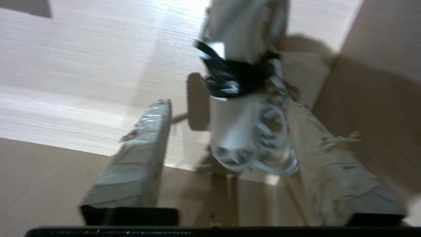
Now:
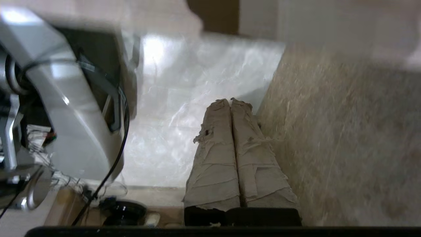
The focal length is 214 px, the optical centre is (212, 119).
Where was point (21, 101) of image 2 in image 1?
out of view
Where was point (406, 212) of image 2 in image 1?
out of view
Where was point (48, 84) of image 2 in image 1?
out of view
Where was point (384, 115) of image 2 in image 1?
out of view
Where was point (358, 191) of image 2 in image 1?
out of view
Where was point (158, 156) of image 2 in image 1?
out of view
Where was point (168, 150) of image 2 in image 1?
out of view
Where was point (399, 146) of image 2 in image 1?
out of view
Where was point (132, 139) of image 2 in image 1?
out of view
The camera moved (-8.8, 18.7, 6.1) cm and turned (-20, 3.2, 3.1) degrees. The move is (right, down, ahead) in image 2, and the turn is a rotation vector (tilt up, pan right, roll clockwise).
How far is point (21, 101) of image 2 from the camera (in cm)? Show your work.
Same point in image 1: out of view, so can't triangulate
Estimated depth ≈ 44.0 cm
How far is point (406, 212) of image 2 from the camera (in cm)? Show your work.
Same point in image 1: out of view, so can't triangulate
Estimated depth ≈ 25.7 cm
